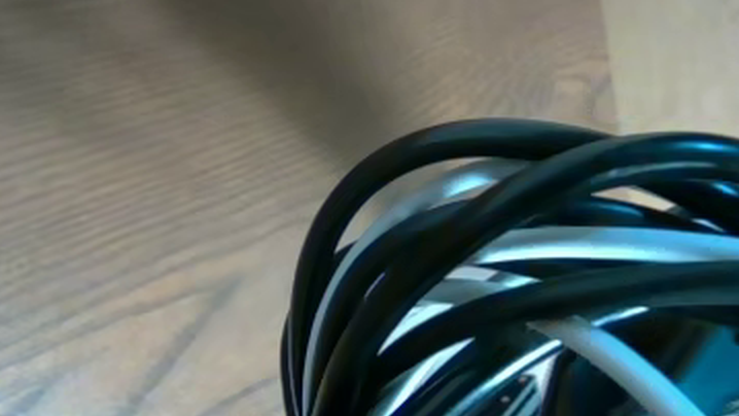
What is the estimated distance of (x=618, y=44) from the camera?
80.6cm

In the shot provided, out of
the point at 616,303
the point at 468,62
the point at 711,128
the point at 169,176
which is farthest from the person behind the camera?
the point at 711,128

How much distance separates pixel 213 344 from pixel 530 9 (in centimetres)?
46.7

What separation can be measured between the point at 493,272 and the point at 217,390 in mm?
281

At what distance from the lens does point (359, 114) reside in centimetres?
44.7

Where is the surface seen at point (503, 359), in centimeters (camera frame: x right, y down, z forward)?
(1.9, 2.2, 9.7)

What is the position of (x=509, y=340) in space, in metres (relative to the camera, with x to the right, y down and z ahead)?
(0.020, 0.019, 0.098)

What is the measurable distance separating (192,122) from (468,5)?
307 mm

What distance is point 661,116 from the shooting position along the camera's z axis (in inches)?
31.71

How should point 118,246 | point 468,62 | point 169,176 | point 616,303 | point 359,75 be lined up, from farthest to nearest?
1. point 468,62
2. point 359,75
3. point 169,176
4. point 118,246
5. point 616,303

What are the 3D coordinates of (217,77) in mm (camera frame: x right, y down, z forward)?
(-81, -69, 354)

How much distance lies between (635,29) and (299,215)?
0.56 meters

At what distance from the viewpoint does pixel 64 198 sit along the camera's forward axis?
0.29 metres

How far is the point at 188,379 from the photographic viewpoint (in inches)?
13.11

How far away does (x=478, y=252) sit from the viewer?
0.320 feet

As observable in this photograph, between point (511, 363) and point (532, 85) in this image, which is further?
point (532, 85)

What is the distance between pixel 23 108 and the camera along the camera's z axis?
27.3cm

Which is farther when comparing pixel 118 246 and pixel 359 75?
pixel 359 75

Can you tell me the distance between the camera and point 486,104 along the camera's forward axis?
1.903ft

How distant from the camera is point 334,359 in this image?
9.5 centimetres

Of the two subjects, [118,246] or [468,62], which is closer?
[118,246]

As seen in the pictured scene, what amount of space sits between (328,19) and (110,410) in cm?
26.4
